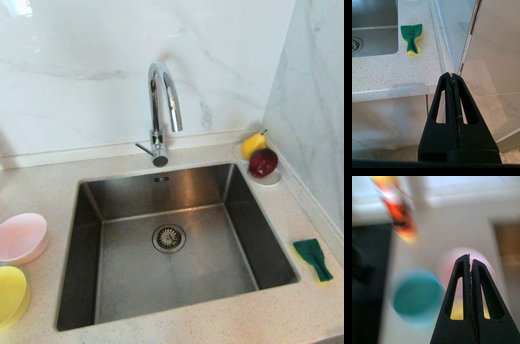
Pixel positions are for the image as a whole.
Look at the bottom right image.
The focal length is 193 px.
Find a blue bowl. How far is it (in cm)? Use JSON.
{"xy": [417, 296], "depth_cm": 45.3}
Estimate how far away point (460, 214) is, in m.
0.60
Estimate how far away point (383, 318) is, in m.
0.45
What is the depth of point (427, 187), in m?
0.60
